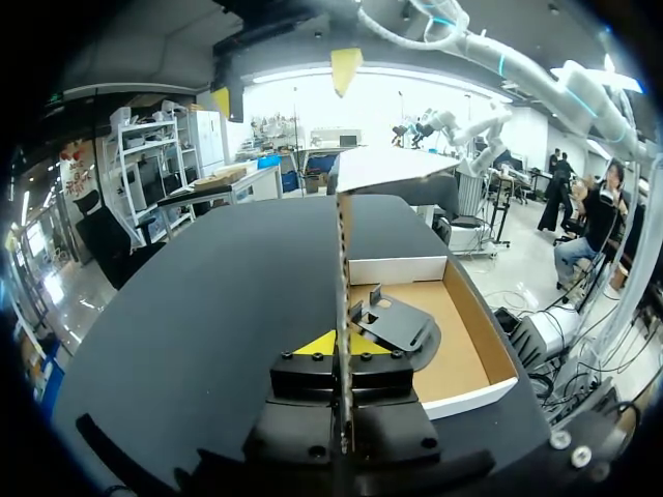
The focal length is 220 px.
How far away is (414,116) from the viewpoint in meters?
3.665

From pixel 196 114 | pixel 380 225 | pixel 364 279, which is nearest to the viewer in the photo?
pixel 364 279

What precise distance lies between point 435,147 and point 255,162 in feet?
11.118

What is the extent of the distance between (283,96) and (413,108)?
2.745 metres

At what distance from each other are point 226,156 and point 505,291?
473.9 centimetres

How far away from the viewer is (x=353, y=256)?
37.5 cm

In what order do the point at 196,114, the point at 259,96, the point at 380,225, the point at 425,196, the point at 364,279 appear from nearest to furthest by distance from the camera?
the point at 364,279
the point at 380,225
the point at 425,196
the point at 196,114
the point at 259,96

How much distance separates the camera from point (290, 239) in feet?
1.453

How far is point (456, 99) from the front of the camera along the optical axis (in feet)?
10.981

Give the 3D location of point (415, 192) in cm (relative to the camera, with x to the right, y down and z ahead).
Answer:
(41.5, -35.3, 112.2)

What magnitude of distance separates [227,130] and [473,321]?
468.8 cm

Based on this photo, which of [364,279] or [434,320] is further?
[364,279]

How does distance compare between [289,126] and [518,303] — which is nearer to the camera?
[518,303]

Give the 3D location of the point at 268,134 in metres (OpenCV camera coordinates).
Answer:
(-1.563, -2.648, 4.021)

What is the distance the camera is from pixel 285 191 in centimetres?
393.0

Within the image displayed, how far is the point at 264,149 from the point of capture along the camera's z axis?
13.612 ft

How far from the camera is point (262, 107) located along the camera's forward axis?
3690mm

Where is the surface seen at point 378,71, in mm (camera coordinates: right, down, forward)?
(752, -3672, 3145)

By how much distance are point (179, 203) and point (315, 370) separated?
5.431 ft

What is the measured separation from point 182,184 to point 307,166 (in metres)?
2.378

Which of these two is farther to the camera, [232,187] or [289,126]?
[289,126]

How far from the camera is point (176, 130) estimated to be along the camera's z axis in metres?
2.099

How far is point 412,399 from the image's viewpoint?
64 millimetres
